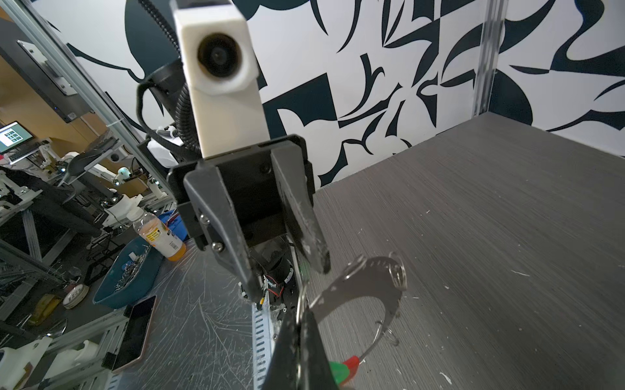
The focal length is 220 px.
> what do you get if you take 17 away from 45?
45 minus 17 is 28.
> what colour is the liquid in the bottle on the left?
The liquid in the bottle is orange.
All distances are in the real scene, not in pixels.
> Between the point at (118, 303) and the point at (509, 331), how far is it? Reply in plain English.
Roughly 0.88 m.
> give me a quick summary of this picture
A wrist-camera view shows a dark gripper over a scratched grey work surface, with a black-and-white patterned wall behind and a cluttered workshop area on the left.
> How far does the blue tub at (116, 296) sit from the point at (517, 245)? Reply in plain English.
Estimated: 0.95 m.
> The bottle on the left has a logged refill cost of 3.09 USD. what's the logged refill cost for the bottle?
3.09 USD
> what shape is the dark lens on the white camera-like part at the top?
Round.
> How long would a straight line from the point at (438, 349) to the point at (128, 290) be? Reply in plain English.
Around 0.74 m.
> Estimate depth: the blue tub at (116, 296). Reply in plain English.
Roughly 0.61 m from the viewpoint.
